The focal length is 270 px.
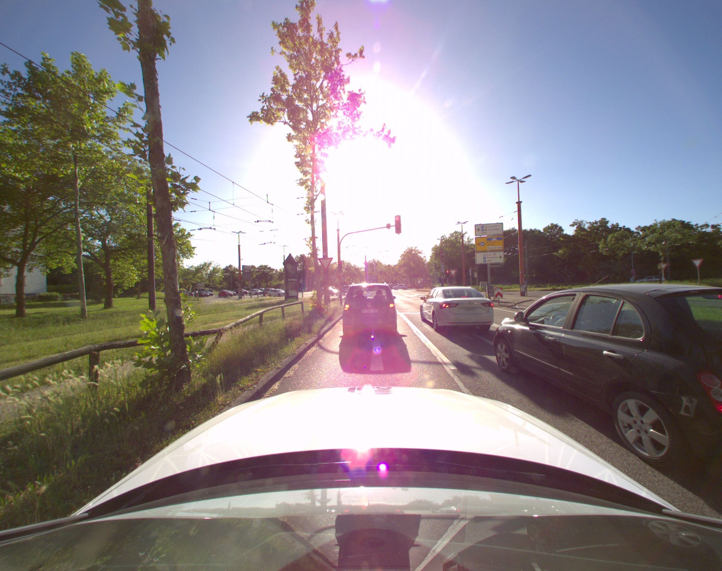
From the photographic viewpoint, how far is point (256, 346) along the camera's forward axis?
5665 mm

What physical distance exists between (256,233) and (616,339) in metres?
24.7

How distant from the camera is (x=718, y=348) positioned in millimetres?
2061

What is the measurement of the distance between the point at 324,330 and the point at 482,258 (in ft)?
58.1

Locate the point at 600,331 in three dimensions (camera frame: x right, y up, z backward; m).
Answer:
(2.77, -0.55, -3.18)

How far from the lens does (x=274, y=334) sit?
276 inches

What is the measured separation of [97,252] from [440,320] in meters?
36.7

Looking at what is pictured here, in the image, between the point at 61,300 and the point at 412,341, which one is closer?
the point at 412,341

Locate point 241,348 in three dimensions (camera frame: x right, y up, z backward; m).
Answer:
(-2.48, -1.26, -5.39)

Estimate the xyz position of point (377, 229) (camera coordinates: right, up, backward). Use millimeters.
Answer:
(757, 3501, -17617)

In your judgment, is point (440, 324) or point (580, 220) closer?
point (440, 324)

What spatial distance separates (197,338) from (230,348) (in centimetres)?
120

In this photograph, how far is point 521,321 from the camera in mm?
4250

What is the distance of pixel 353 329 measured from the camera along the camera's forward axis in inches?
325

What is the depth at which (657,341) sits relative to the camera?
2299mm

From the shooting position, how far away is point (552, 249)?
59.5 meters

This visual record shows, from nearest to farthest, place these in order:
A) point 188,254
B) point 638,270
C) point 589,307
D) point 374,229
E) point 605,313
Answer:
point 605,313 < point 589,307 < point 374,229 < point 188,254 < point 638,270

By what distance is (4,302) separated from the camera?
1113 inches

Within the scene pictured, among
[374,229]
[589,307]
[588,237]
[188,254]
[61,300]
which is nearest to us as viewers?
[589,307]

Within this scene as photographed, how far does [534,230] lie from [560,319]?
7175cm

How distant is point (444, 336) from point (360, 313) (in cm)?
256

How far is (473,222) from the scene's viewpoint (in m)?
22.3

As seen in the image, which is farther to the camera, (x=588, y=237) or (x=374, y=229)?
(x=588, y=237)
